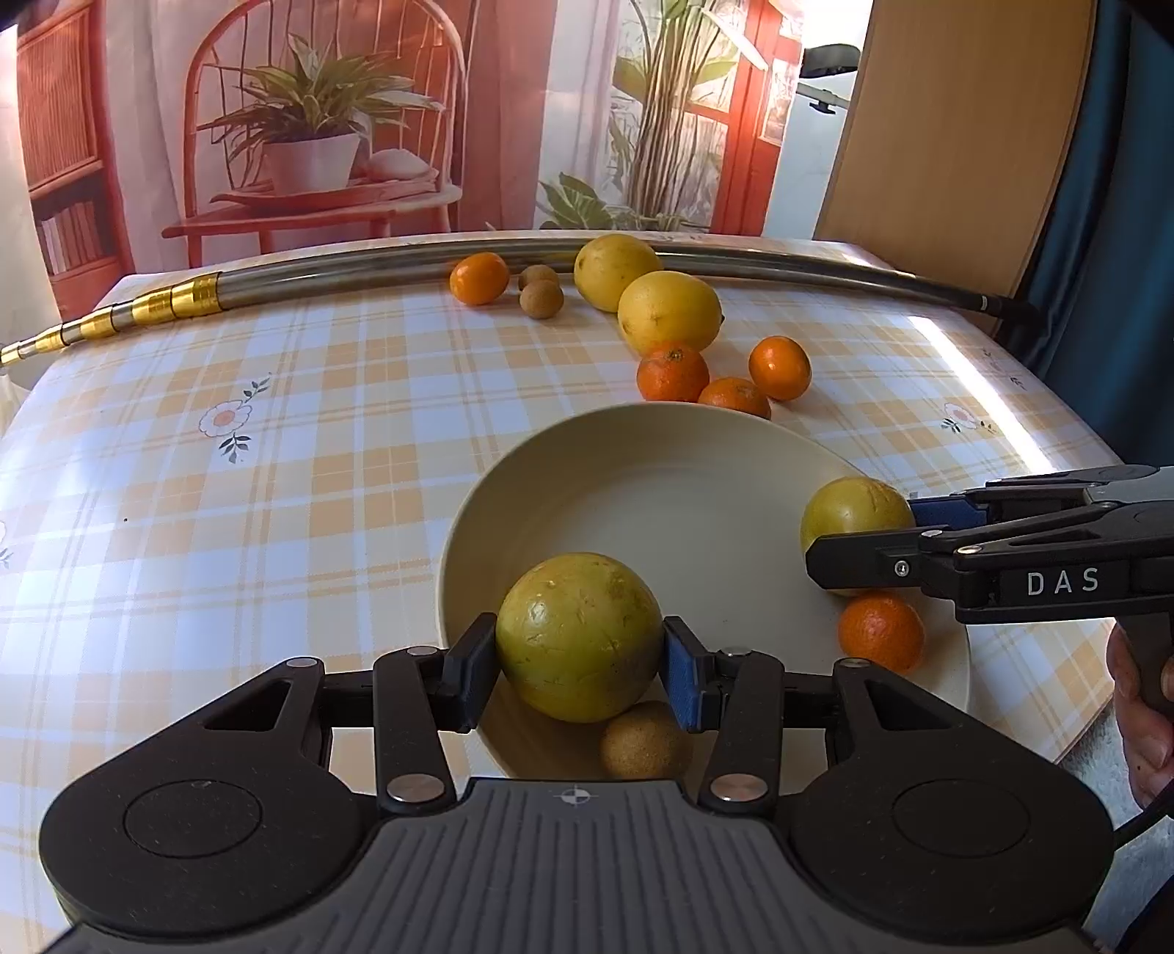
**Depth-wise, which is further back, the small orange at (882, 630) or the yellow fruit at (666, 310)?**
The yellow fruit

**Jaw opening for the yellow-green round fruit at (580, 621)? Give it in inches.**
1.6 inches

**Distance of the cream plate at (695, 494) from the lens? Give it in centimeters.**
23.8 centimeters

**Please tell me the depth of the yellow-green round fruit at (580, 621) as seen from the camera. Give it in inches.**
5.0 inches

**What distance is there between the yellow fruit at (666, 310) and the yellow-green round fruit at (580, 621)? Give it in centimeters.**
21.6 centimeters

